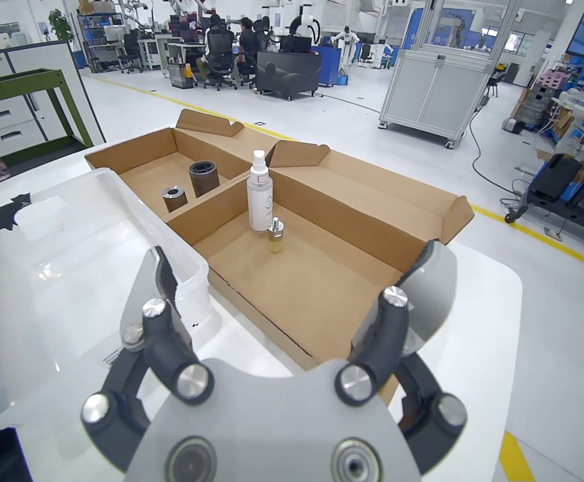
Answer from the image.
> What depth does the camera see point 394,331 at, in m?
0.07
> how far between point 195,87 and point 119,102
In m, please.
1.47
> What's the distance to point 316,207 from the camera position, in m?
0.39
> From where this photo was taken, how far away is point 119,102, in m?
3.18
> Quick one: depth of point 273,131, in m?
2.51
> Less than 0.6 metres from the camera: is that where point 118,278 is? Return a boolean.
True
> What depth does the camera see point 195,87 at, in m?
4.10
